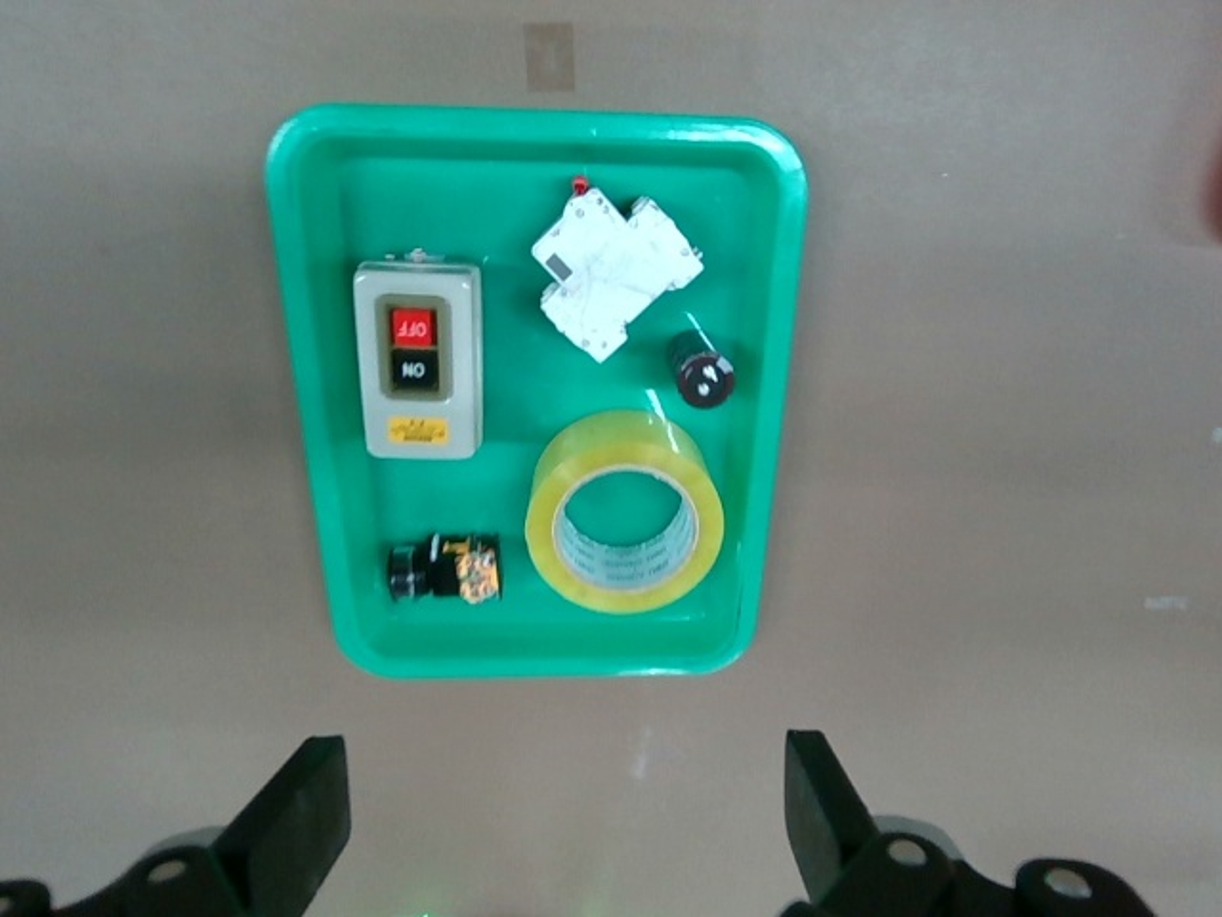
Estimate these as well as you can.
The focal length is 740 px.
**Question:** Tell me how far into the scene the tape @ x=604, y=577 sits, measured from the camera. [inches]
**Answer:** Approx. 17.4 inches

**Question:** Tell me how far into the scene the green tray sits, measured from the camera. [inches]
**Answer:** Approx. 14.8 inches

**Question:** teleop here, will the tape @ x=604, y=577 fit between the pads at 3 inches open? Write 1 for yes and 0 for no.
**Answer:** 0

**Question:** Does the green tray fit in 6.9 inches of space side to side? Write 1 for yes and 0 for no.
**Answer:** 0

